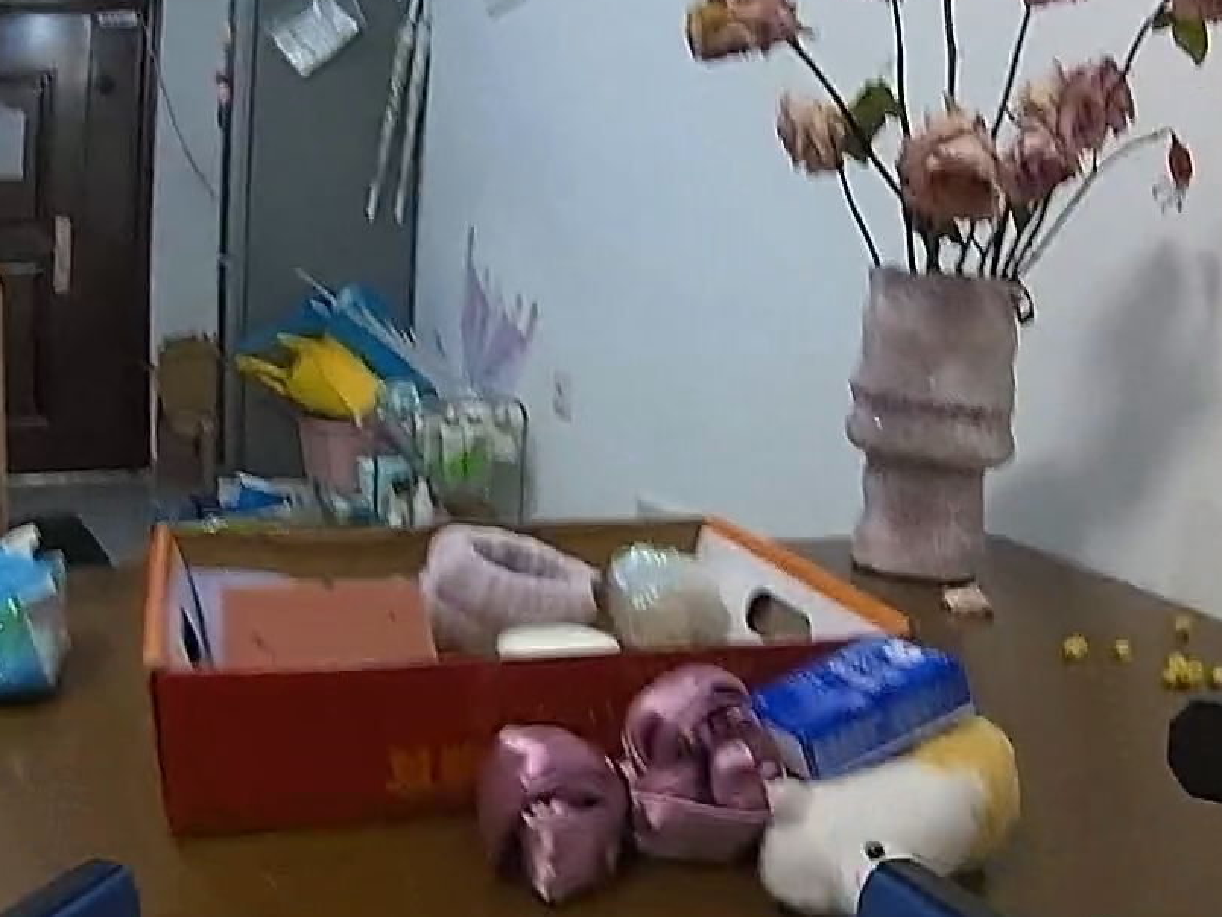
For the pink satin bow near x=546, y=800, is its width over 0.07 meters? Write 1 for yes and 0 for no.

0

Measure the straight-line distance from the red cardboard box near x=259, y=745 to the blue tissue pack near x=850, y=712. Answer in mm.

around 215 millimeters

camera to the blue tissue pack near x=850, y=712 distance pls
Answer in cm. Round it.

around 39 centimeters

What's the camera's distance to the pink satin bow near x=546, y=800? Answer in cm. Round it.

around 39 centimeters

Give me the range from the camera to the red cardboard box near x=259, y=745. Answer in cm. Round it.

around 41 centimeters

